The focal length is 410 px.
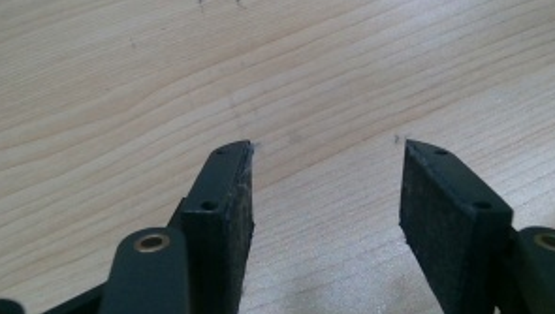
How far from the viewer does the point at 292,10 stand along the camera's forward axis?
0.214 meters

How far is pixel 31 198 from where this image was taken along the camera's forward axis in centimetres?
18.3

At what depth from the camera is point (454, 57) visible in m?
0.179

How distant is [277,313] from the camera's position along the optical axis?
0.456 ft

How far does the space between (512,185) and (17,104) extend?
237 mm

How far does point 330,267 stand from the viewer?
143 mm

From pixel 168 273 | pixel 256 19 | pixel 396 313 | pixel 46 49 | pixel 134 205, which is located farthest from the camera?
pixel 46 49

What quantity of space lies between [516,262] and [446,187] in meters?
0.018

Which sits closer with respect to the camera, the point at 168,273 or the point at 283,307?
the point at 168,273

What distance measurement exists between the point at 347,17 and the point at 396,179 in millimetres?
93

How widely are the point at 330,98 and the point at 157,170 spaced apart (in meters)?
0.082

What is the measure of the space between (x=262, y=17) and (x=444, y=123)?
11.0 cm

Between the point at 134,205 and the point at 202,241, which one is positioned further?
the point at 134,205

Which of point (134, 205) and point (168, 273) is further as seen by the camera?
point (134, 205)

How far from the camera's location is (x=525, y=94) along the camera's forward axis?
0.163 metres

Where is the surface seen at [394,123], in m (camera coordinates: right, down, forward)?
(0.048, -0.014, 0.168)

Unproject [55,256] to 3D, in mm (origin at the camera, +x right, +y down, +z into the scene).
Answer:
(-89, 40, 166)

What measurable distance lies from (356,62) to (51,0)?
203 millimetres

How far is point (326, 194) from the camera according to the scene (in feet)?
0.518

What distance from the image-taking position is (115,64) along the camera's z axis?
0.217m

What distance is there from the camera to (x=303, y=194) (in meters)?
0.159

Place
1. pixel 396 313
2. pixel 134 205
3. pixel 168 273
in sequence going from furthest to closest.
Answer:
pixel 134 205 > pixel 396 313 > pixel 168 273

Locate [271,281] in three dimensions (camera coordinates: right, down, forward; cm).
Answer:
(-0.2, 4.4, 14.5)
